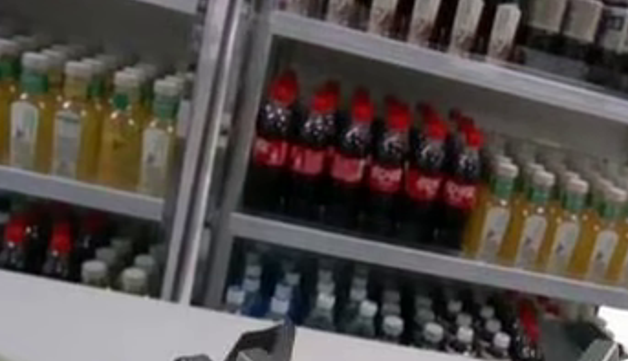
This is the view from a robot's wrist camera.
<question>Of pixel x=447, y=283 and pixel x=178, y=142, which sits deeper in the scene?</question>
<answer>Pixel x=447, y=283</answer>
<question>What's the depth of pixel x=83, y=213 in this frame, in inches?</question>
<answer>51.2 inches</answer>
<question>If I drew a straight line from pixel x=431, y=339 to pixel x=59, y=242, how long would it be, in inches?</question>
<answer>27.4 inches</answer>
<question>Depth to pixel x=579, y=264, please. I need it in inches.</question>
<answer>44.0 inches</answer>
